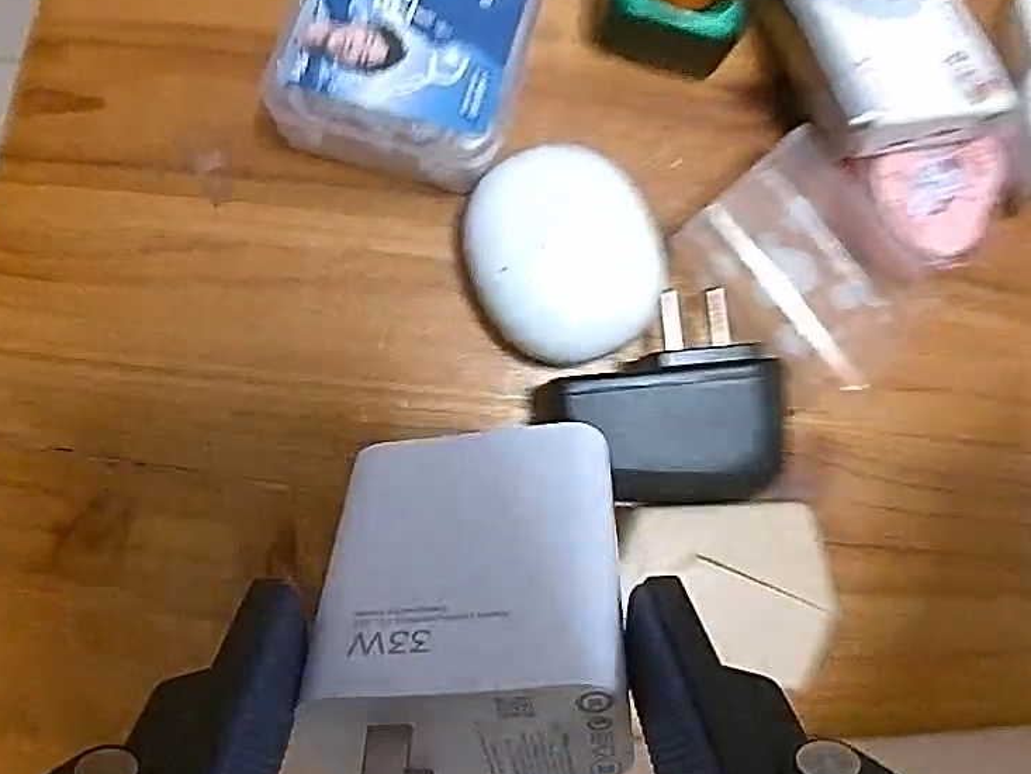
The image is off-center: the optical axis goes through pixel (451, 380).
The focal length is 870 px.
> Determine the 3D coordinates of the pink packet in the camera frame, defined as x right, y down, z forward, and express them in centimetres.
(14.0, -5.4, 22.1)
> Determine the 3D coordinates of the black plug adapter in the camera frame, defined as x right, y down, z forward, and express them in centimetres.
(5.2, 0.9, 20.8)
